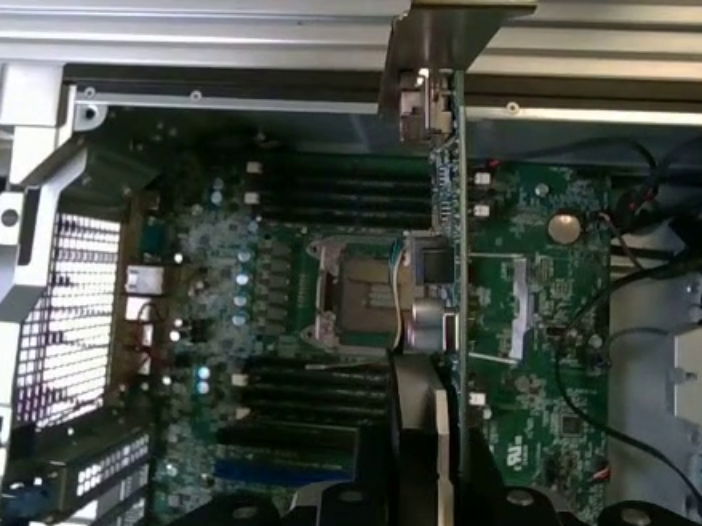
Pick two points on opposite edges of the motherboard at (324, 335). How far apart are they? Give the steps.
True size: about 26.2 cm
Opposite edges: (145, 339), (563, 332)
Apparent size = sqrt((563 - 145)^2 + (339 - 332)^2) = 418 px
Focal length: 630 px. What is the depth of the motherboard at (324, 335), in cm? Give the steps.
Distance = focal length * true size / apparent size = 630 * 26.2 / 418 = 39.5 cm
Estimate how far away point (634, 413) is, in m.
0.392
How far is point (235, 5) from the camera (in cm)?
46.6
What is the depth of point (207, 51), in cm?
46.2
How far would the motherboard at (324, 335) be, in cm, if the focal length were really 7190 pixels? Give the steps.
Distance = focal length * true size / apparent size = 7190 * 26.2 / 418 = 450.7 cm
